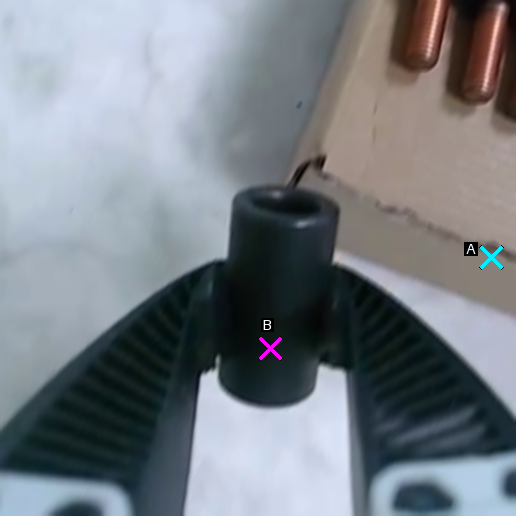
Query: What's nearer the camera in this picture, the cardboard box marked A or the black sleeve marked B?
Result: The black sleeve.
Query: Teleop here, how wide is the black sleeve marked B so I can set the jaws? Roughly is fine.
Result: Approx. 2cm.
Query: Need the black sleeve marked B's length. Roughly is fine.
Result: Approx. 4cm.
